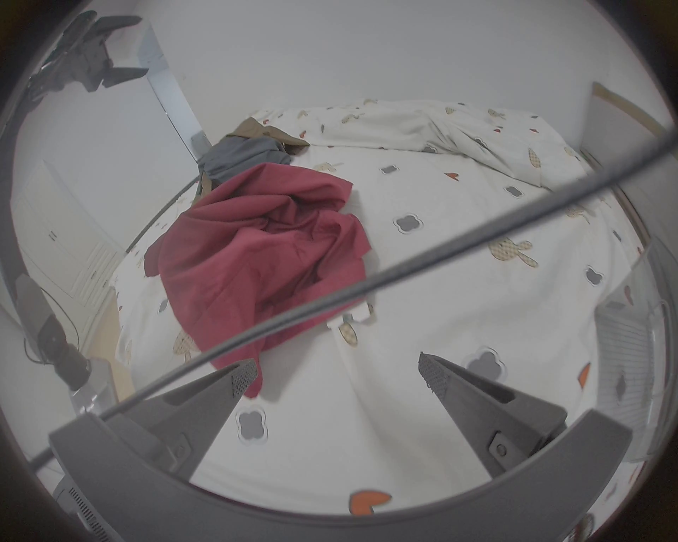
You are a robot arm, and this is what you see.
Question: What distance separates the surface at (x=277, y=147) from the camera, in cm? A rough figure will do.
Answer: 51

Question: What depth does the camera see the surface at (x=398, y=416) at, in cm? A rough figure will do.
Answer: 14

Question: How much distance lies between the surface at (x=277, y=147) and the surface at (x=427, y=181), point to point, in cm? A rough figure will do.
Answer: 48

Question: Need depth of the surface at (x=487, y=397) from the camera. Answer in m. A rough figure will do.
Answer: 0.04

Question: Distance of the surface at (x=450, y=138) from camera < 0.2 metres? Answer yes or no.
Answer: No

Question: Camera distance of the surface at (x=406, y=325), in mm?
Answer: 188

